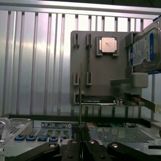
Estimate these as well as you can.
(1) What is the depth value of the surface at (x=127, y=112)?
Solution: About 396 millimetres.
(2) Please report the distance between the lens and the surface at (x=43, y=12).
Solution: Estimated at 390 millimetres.
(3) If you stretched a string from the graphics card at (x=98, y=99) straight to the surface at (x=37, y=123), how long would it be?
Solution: The distance is about 181 millimetres.
